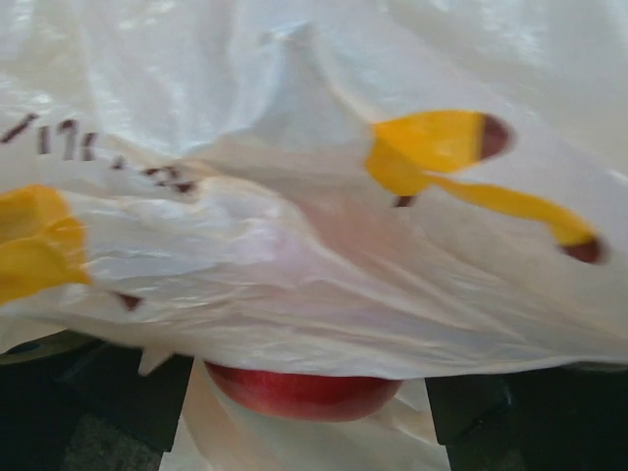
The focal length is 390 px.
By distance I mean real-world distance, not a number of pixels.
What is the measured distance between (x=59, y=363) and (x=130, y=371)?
0.03 metres

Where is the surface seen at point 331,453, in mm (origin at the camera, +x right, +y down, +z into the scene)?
(5, 108, 187)

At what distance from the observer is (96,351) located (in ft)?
0.26

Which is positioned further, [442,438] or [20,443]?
[442,438]

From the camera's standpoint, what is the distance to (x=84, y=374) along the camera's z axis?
0.07 m

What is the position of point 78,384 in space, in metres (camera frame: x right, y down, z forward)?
(-0.045, 0.028, 0.071)

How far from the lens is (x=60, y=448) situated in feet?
0.22

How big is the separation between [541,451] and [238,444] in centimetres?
17.2

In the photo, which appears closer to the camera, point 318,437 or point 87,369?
point 87,369

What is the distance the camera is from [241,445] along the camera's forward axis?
0.20 meters

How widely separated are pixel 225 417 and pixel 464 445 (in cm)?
14.5

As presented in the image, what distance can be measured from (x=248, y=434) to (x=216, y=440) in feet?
0.06

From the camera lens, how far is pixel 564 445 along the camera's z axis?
0.06 metres

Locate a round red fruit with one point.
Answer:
(299, 392)

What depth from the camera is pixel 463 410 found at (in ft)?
0.29

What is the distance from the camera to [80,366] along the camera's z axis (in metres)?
0.07

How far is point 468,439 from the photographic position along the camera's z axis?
86 mm

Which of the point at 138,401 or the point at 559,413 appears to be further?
the point at 138,401
